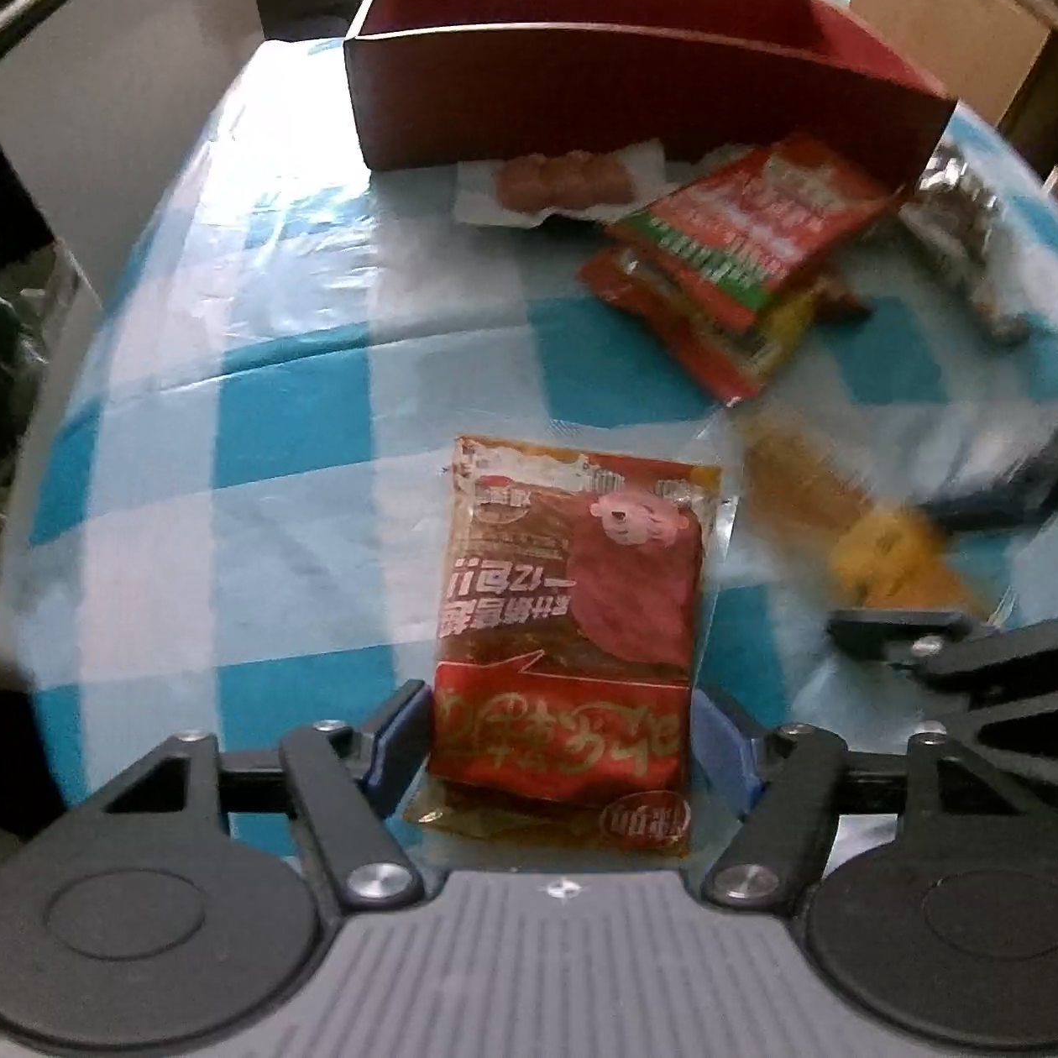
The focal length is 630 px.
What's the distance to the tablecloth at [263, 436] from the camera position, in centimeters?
18.6 centimeters.
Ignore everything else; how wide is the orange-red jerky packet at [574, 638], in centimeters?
About 6.4 centimeters.
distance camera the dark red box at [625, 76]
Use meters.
Roughly 0.205 meters.
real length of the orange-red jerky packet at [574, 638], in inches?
That's around 3.6 inches.
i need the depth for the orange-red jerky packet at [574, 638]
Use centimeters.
It's 15.1 centimeters away.
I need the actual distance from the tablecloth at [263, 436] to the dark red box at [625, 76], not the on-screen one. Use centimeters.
The distance is about 20.3 centimeters.
